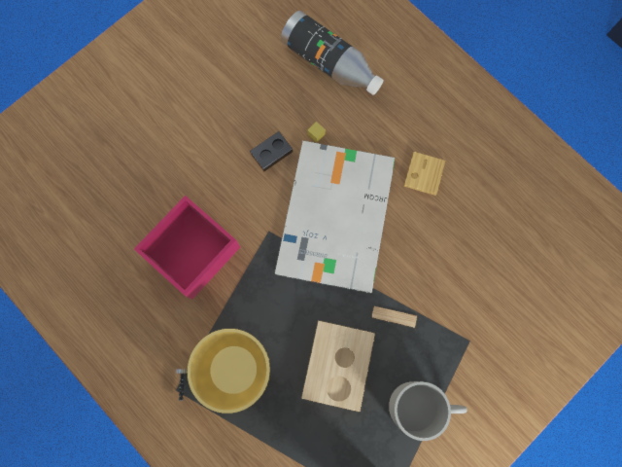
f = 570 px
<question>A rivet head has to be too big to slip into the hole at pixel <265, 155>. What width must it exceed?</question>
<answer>0.8 inches</answer>
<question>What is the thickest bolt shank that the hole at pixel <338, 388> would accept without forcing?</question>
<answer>1.5 inches</answer>
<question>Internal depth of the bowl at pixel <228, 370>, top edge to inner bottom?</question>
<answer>2.3 inches</answer>
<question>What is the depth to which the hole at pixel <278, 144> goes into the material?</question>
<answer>0.3 inches</answer>
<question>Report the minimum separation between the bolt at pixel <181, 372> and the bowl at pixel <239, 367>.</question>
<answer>0.8 inches</answer>
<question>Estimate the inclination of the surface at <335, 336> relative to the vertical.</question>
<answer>90°</answer>
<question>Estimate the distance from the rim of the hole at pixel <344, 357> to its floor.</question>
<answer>0.6 inches</answer>
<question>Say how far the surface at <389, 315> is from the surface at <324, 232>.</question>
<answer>6.8 inches</answer>
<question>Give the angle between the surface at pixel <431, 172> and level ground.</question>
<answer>0°</answer>
